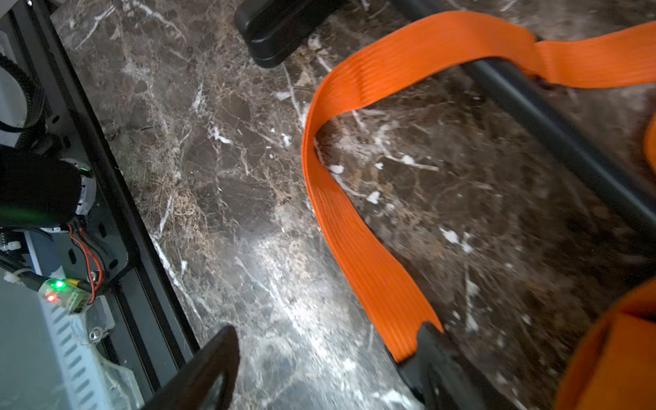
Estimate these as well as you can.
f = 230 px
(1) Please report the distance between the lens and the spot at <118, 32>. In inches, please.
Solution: 10.8 inches.
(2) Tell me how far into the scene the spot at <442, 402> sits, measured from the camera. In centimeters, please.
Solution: The camera is 7.9 centimeters from the spot at <442, 402>.
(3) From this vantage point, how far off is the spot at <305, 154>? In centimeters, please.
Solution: The spot at <305, 154> sits about 17.5 centimeters away.
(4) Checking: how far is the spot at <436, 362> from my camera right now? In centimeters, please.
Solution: It's roughly 7.9 centimeters from the lens.
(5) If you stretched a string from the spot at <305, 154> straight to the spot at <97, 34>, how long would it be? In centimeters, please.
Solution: Close to 32.7 centimeters.
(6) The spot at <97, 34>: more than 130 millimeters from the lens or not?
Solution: Yep.
